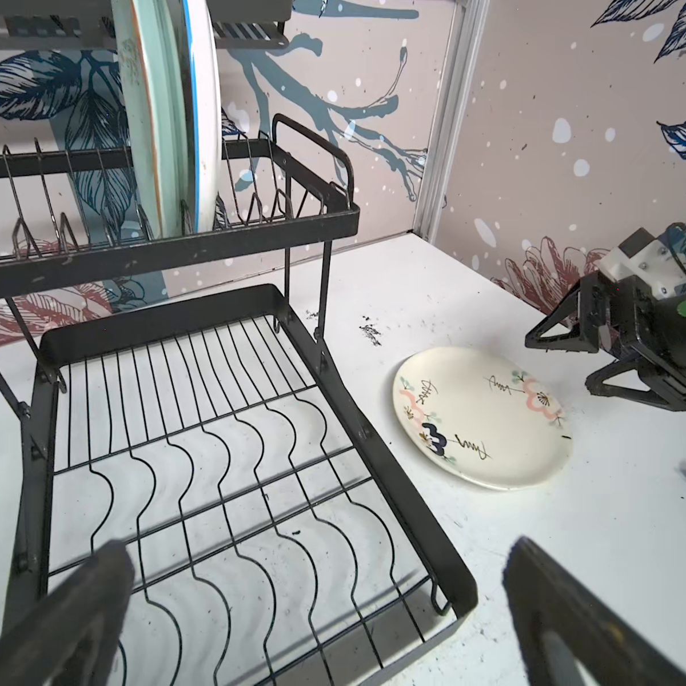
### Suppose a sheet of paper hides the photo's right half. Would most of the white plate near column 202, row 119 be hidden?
No.

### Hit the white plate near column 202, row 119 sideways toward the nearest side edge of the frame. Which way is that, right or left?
Left.

